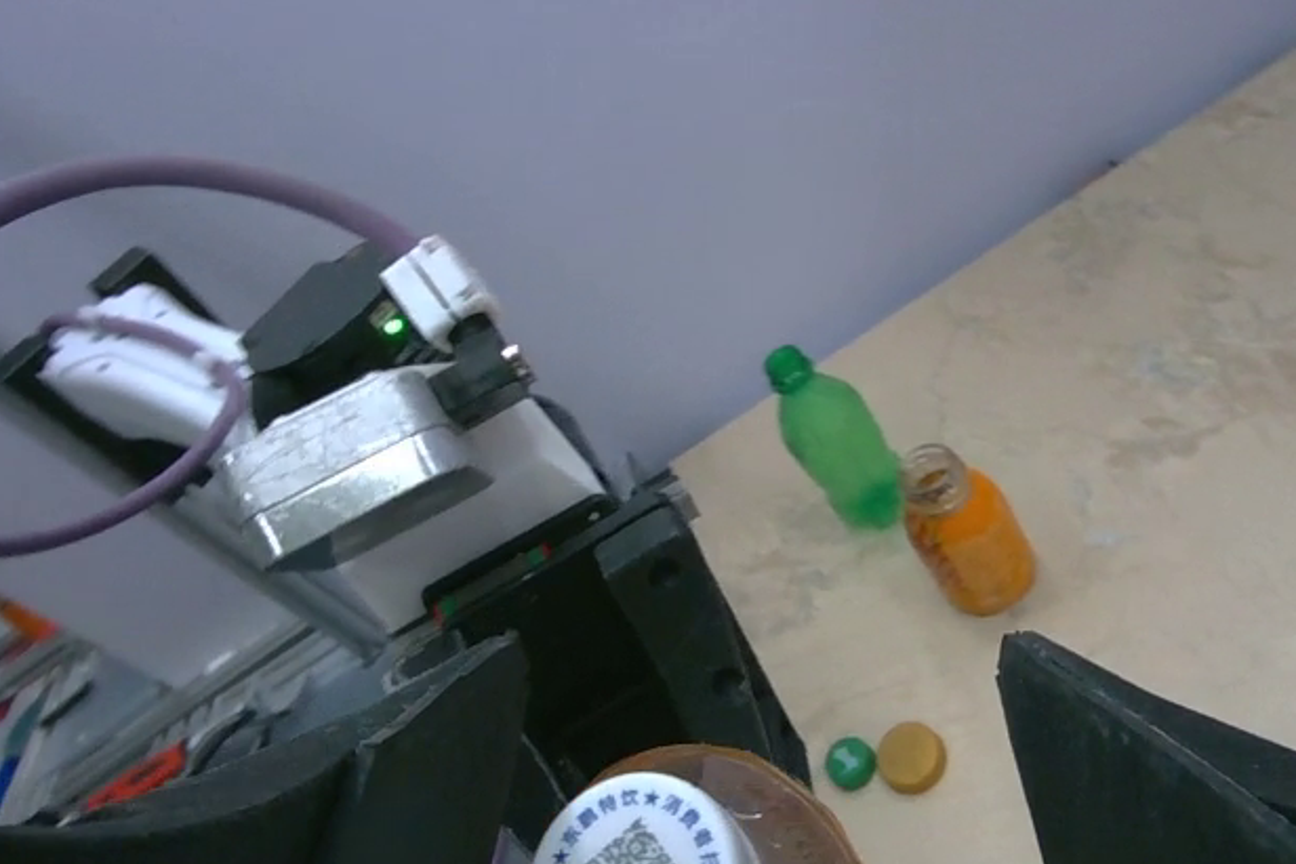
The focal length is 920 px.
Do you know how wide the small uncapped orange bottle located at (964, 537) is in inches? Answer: 2.3 inches
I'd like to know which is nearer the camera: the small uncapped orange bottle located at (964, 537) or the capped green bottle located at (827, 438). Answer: The small uncapped orange bottle
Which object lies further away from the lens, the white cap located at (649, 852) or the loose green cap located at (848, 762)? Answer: The loose green cap
